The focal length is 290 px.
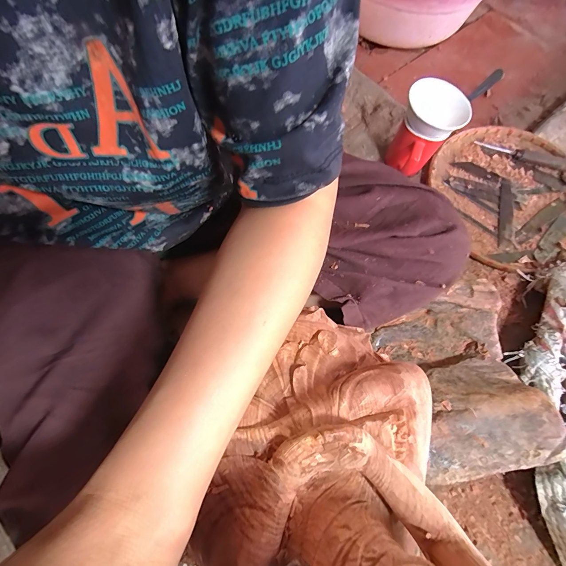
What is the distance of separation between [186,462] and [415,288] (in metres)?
0.241

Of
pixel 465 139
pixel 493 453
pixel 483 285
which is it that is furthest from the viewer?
pixel 465 139

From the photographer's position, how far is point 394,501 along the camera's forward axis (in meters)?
0.177

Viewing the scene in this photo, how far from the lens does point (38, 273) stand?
232 mm

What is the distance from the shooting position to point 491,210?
0.518m

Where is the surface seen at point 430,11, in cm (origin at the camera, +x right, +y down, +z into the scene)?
(31.5, -58.1, 61.4)

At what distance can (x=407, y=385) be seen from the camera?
8.53 inches

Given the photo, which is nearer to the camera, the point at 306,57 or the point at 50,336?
the point at 306,57

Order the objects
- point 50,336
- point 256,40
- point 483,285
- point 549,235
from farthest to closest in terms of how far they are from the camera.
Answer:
point 549,235 → point 483,285 → point 50,336 → point 256,40

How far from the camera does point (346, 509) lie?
17.2 cm

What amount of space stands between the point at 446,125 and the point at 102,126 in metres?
0.447

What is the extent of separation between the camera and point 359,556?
13.9cm

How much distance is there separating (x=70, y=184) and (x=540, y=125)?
0.872m

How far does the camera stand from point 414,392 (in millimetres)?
216

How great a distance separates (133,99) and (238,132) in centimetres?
6.6

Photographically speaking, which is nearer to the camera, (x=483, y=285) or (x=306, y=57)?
(x=306, y=57)

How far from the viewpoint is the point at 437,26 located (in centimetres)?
65.1

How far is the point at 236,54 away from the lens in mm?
141

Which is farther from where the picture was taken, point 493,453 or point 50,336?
point 493,453

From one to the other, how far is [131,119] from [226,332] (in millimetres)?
149

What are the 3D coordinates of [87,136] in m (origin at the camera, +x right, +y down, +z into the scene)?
(-0.130, -0.097, 0.191)

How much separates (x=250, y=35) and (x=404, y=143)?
0.431 m

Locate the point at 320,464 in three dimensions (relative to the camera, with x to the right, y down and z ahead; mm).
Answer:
(24, 116, 183)
